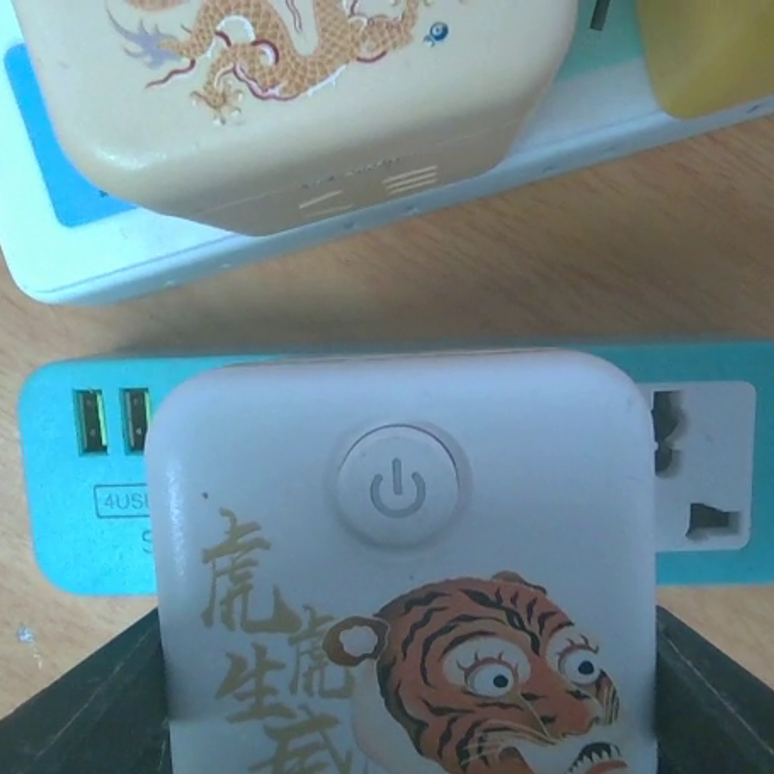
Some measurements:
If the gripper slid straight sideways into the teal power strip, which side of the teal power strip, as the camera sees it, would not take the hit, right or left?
left

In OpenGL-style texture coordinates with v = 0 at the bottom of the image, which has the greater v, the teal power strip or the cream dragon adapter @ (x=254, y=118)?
the cream dragon adapter

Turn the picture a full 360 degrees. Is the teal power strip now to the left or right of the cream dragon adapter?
left

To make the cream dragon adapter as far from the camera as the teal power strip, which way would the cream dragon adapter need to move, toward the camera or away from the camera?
away from the camera

